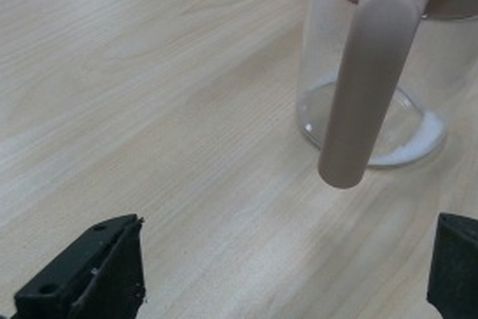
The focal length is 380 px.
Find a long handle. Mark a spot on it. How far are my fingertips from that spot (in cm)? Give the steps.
Where the fingertips would meet: at (289, 232), depth ≈ 11.4 cm
Long handle: at (387, 16), depth ≈ 10.5 cm
Forward = object depth - fingertip depth = 10.5 - 11.4 = -0.9 cm
Right of the fingertips ≈ 2.7 cm
Down from the fingertips ≈ -6.0 cm
Straight-line distance = √(forward² + right² + down²) = √((-0.9)² + 2.7² + (-6.0)²) = 6.6 cm
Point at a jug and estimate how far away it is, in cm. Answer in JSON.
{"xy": [394, 46], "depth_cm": 10.8}
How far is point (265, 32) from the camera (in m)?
0.258
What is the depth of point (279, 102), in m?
0.216
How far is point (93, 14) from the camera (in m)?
0.267
